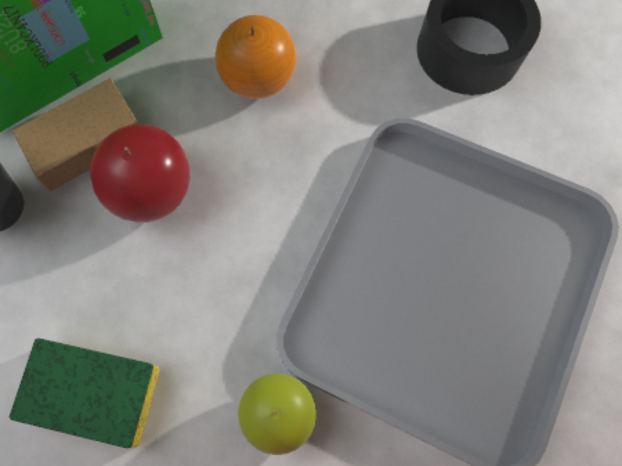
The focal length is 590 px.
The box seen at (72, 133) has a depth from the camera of 516mm.
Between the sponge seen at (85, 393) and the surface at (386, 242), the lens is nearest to the sponge seen at (85, 393).
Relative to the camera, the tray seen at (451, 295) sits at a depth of 514mm.
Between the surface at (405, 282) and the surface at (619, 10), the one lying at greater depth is the surface at (619, 10).
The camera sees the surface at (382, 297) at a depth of 511mm.
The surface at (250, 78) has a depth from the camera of 517mm.
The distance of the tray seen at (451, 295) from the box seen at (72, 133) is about 360mm.
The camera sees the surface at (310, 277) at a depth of 512mm.
